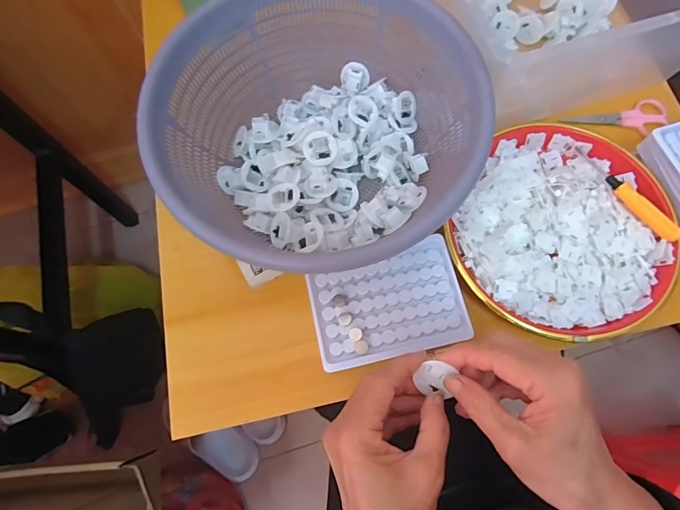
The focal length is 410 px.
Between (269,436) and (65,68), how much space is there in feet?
2.447

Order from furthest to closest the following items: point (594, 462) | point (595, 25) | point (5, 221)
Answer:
point (5, 221) > point (595, 25) > point (594, 462)

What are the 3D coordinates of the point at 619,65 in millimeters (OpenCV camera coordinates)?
(315, -214, 451)

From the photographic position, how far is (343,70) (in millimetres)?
453

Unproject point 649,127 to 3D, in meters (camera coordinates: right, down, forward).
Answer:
(0.346, -0.143, 0.447)

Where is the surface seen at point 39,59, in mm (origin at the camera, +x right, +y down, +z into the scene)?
(-483, -316, 673)

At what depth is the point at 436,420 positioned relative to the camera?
0.869 ft

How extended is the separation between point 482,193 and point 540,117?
0.134 metres

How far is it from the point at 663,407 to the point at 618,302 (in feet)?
2.152

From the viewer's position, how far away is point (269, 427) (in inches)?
31.57

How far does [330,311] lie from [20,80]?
2.253 ft

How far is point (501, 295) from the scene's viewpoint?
0.380m

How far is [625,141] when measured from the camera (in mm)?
450

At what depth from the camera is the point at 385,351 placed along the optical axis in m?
0.348

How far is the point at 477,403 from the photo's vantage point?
0.845 feet

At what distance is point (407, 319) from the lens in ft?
1.169

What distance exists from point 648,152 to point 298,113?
0.370 m

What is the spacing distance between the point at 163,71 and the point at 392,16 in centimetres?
21.7

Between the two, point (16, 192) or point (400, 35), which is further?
point (16, 192)

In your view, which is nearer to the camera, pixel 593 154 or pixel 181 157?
pixel 181 157

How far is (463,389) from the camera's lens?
268mm

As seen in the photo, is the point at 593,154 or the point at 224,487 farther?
the point at 224,487

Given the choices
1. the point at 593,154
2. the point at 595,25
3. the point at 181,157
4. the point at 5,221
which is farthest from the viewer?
the point at 5,221
